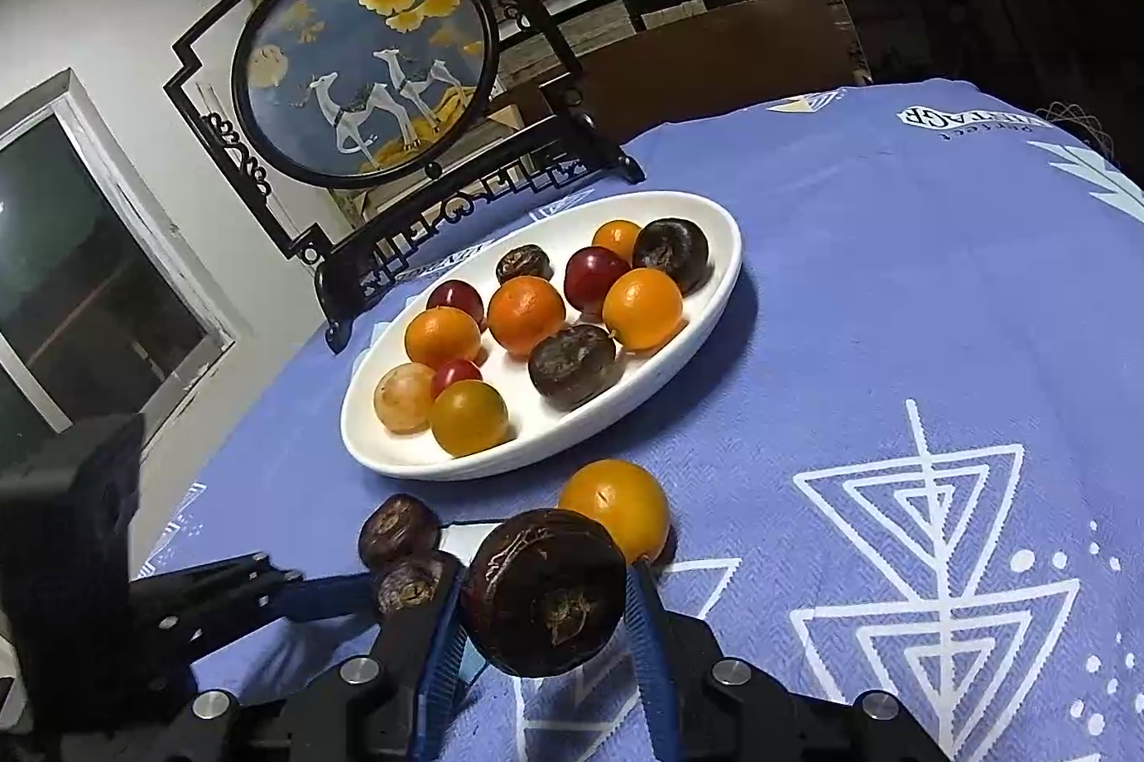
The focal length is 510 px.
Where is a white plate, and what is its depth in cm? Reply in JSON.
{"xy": [542, 430], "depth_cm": 19.0}
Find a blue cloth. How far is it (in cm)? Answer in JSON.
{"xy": [928, 456], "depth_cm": 13.7}
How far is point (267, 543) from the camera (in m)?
0.309
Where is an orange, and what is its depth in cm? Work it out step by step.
Location: (524, 314)
Edges: (493, 336), (554, 287)
Apparent size = √((554 − 493)² + (336 − 287)²) = 78 px
Actual size ≈ 4.3 cm
Distance = focal length × actual size ÷ apparent size = 510 × 4.3 ÷ 78 = 28.1 cm
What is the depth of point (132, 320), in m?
1.073
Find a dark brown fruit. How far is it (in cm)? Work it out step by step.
Location: (542, 598)
Edges: (505, 671), (583, 516)
Apparent size = √((583 − 505)² + (671 − 516)²) = 174 px
Actual size ≈ 4.1 cm
Distance = focal length × actual size ÷ apparent size = 510 × 4.1 ÷ 174 = 12.0 cm
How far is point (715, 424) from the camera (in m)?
0.198
